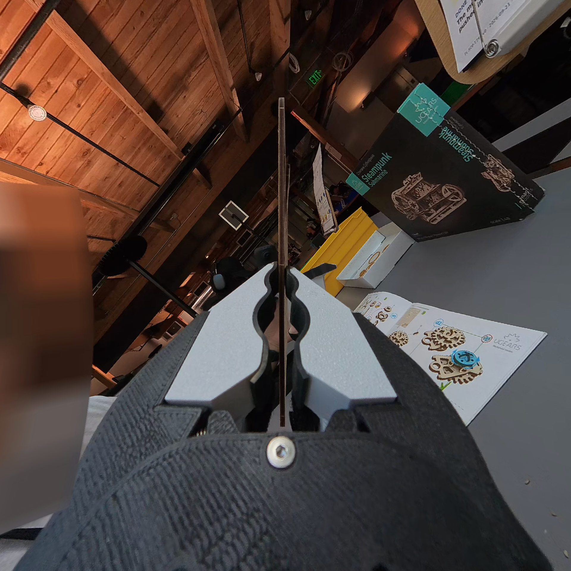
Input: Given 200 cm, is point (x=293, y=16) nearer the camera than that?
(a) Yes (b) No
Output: b
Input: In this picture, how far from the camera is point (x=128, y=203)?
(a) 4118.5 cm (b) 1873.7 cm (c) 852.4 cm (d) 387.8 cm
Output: d
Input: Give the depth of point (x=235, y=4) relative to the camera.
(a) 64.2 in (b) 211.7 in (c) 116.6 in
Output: c
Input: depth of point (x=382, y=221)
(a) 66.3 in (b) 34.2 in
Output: b
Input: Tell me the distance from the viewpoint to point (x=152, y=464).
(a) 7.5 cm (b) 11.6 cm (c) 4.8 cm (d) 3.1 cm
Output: c
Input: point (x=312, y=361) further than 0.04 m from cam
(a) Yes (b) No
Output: a
